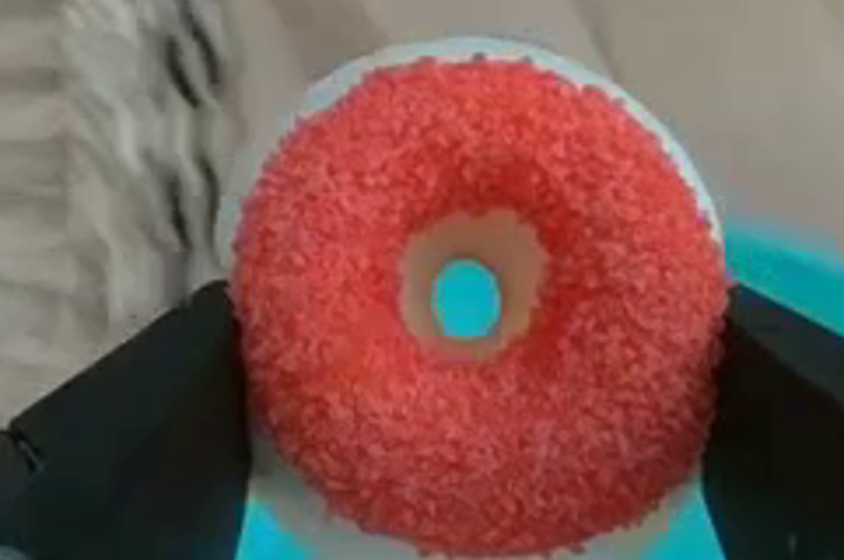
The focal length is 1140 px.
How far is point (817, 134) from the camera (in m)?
0.212
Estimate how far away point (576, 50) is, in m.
0.220
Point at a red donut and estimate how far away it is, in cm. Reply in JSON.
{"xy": [502, 446], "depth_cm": 9.1}
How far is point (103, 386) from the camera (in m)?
0.080
